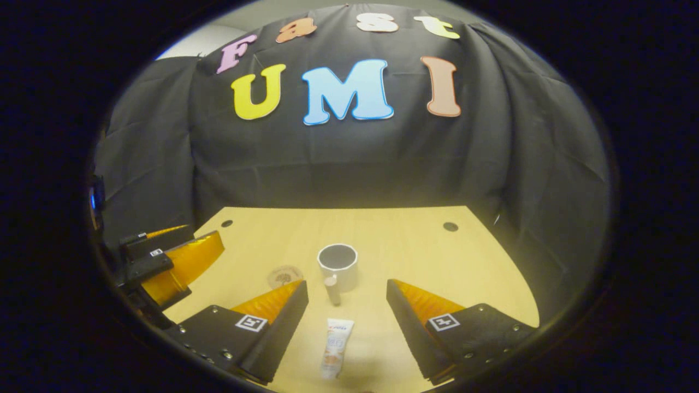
Q: At what distance from the camera does point 284,257 appear? Round it.
A: 42 cm
Q: Taking depth into account, what's the distance between point 479,212 and point 224,170? Round it.
A: 129 cm
Q: What's the distance from my viewpoint to point 221,153? Round it.
A: 68 cm
Q: Checking: how far is point 439,186 from my camera right now? Round it.
A: 65 cm
Q: the depth at point 224,170? Round it.
A: 72 cm
Q: camera to point 483,236 distance pls
Round it.
A: 43 cm
